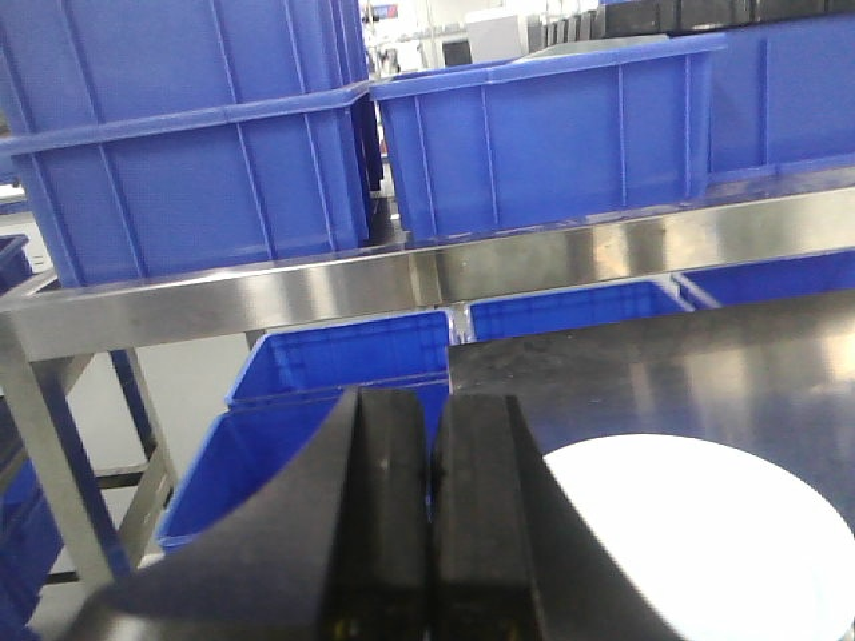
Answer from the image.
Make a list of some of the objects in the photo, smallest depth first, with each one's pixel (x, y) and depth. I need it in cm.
white plate: [723, 542], 36.6 cm
metal shelf: [772, 381], 51.6 cm
blue plastic bin: [70, 63], 62.5 cm
metal shelf: [44, 333], 65.7 cm
blue plastic bin: [274, 179], 66.8 cm
blue plastic bin: [473, 148], 67.4 cm
blue plastic bin: [783, 94], 76.2 cm
blue plastic bin: [368, 127], 80.9 cm
blue plastic bin: [243, 449], 114.5 cm
blue plastic bin: [587, 307], 133.4 cm
blue plastic bin: [401, 351], 143.9 cm

